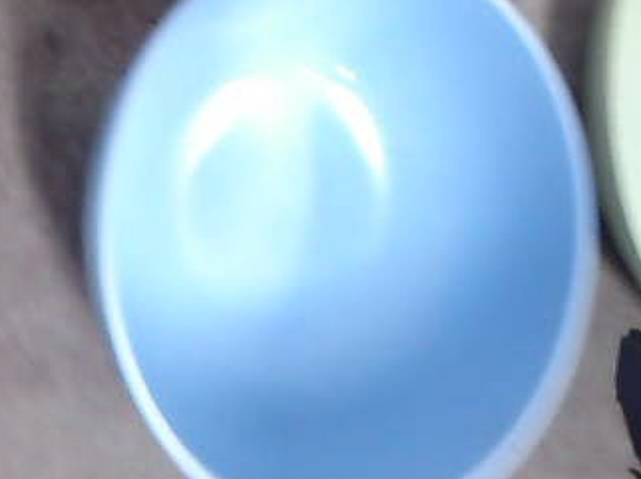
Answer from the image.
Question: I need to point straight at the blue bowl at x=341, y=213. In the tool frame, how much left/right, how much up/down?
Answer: 1.4 centimeters right, 3.8 centimeters down.

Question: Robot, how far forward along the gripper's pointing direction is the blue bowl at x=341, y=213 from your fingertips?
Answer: 12.9 centimeters.

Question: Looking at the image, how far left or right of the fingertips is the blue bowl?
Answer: 1.4 centimeters right.

